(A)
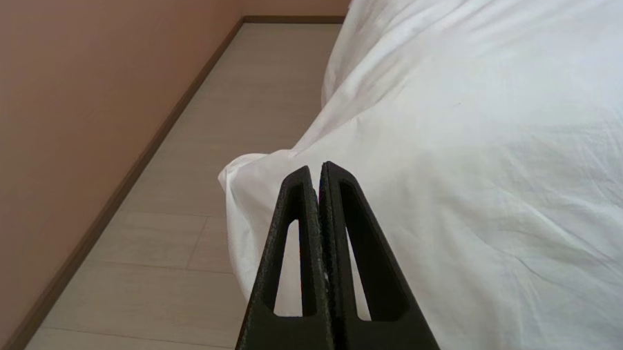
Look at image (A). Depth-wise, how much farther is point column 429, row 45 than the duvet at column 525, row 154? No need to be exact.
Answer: 101 millimeters
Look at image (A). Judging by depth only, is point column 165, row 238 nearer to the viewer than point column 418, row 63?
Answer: no
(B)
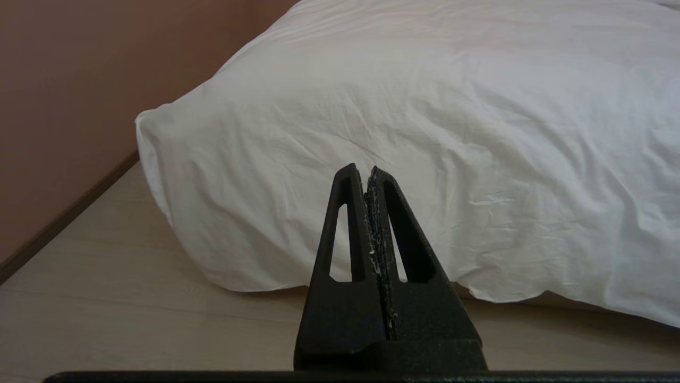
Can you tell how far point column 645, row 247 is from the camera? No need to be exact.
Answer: 565 millimeters
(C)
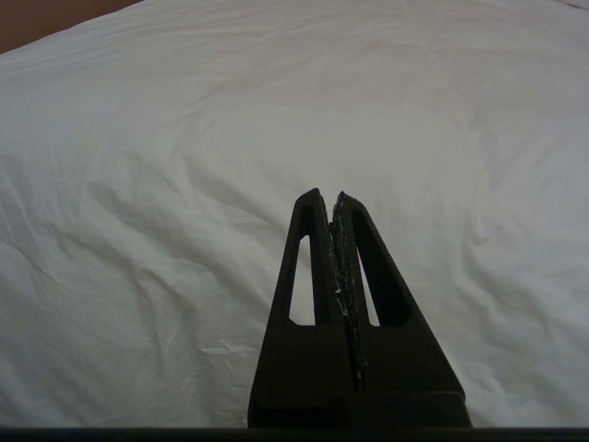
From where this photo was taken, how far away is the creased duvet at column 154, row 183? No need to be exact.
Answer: 392 millimeters
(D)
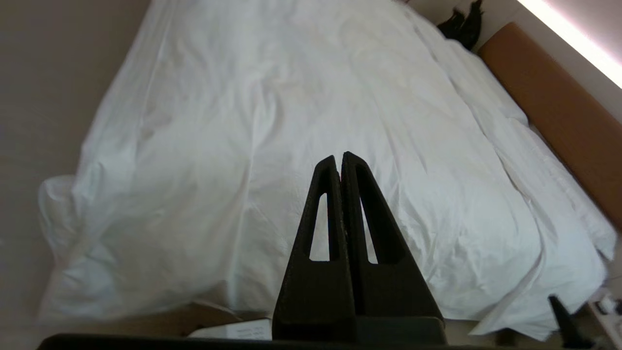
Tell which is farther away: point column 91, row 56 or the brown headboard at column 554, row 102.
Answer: the brown headboard at column 554, row 102
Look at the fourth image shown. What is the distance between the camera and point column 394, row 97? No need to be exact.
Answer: 928 millimeters
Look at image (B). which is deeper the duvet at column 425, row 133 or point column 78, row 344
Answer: point column 78, row 344
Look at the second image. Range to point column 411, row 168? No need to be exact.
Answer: 577 millimeters
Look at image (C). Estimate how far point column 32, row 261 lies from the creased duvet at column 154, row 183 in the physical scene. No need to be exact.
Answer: 166 millimeters
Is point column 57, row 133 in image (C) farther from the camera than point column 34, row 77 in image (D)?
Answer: no
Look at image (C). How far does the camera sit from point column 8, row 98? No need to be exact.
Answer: 482 millimeters
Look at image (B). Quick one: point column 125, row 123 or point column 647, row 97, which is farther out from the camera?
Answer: point column 125, row 123
